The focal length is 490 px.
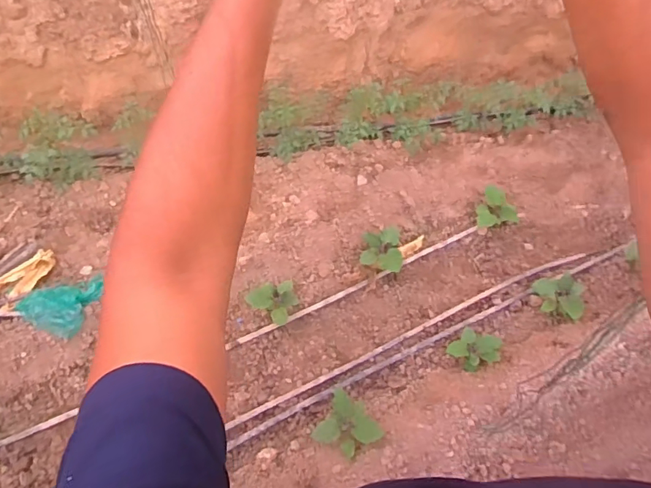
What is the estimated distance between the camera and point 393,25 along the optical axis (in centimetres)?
249.4

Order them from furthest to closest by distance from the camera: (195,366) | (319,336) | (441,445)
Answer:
(319,336)
(441,445)
(195,366)

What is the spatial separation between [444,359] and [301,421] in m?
0.60

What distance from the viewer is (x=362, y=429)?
62.30 inches

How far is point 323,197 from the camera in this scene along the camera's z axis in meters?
2.34

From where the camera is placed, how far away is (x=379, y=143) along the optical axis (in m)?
2.56

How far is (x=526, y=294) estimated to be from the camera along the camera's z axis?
2.14 meters

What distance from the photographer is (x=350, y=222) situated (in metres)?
2.20

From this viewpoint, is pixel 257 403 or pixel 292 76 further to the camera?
pixel 292 76

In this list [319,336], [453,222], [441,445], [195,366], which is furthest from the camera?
[453,222]

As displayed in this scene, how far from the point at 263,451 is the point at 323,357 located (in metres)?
0.41

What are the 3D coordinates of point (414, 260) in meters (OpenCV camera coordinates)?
(0.397, 0.076, 2.191)

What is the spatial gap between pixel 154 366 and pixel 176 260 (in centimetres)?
6.9

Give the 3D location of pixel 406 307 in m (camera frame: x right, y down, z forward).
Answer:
(0.344, 0.268, 2.068)

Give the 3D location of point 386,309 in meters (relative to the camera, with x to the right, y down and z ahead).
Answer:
(0.254, 0.272, 2.035)

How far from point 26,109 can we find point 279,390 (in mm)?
1675

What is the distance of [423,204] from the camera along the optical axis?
2.33 m

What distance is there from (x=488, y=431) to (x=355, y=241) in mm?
878

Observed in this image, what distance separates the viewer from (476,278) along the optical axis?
223.8 cm

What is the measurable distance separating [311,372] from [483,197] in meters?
1.25

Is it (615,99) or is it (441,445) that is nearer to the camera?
(615,99)

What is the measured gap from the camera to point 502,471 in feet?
5.35
